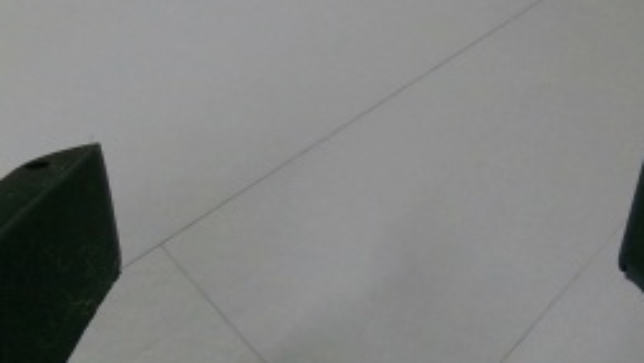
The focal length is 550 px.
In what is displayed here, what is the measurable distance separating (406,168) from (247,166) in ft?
0.179

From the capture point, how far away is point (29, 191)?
0.075 m

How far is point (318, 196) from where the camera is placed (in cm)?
18.0

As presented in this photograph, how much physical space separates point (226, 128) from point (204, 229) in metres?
0.043

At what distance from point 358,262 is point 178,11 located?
0.140 meters

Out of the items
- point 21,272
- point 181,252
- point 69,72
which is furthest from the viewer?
point 69,72

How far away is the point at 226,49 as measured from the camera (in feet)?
0.736

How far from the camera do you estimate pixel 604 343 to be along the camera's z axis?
0.506ft

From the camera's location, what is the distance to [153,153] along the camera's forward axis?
18.8cm

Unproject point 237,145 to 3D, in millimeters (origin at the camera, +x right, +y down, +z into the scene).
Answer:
(-29, -12, 192)

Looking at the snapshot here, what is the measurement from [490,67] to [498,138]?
0.041 m

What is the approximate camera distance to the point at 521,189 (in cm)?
18.9

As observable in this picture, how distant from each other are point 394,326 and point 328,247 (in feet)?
0.103

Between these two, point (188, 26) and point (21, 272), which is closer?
point (21, 272)

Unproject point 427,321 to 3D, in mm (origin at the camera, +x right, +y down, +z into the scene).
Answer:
(30, 40, 155)

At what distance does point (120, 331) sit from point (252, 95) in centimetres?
9.9

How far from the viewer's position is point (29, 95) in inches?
7.95

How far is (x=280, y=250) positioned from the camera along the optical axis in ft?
0.546

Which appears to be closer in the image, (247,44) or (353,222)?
(353,222)

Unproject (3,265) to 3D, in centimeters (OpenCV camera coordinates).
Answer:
(-3.8, 1.0, 6.5)

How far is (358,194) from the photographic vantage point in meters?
0.182

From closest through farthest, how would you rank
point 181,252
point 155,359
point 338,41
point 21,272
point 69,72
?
point 21,272 → point 155,359 → point 181,252 → point 69,72 → point 338,41

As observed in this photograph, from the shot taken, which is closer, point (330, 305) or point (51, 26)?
point (330, 305)
